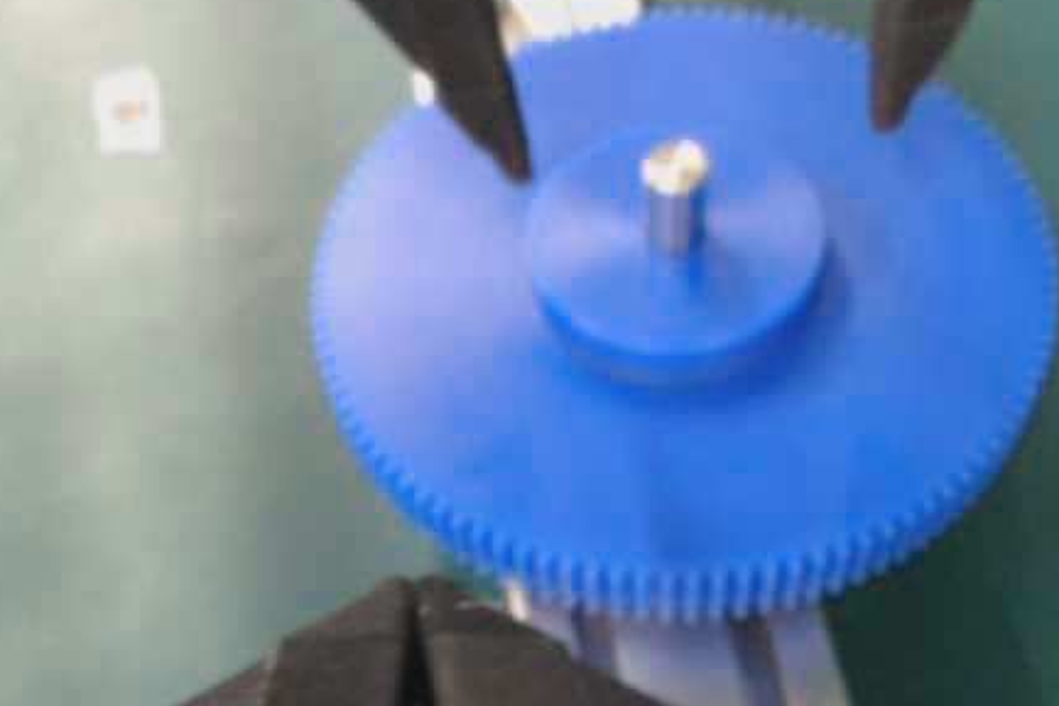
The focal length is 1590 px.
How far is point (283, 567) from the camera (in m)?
0.355
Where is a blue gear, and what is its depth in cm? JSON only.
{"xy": [721, 435], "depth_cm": 30.1}
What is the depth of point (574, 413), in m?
0.310
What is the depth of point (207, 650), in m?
0.347
